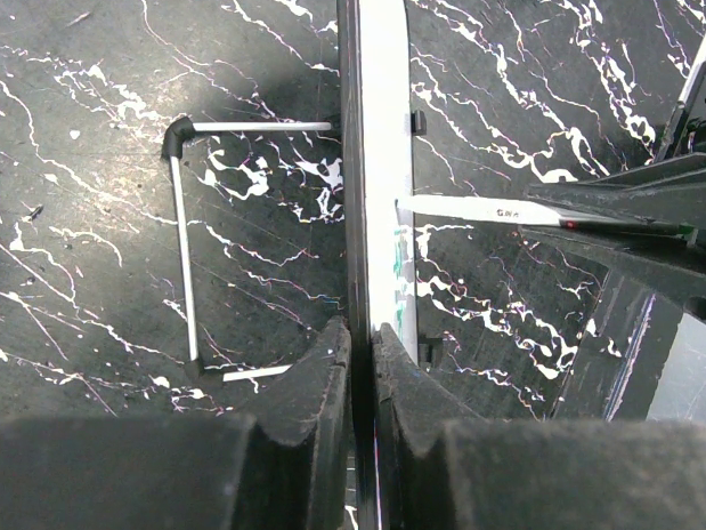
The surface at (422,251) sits 36.6 centimetres from the camera.
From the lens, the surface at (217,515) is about 3.0 centimetres away.
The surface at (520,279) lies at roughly 40.7 centimetres from the camera.
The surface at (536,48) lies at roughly 41.0 centimetres from the camera.
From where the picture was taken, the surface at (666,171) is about 20.6 centimetres away.
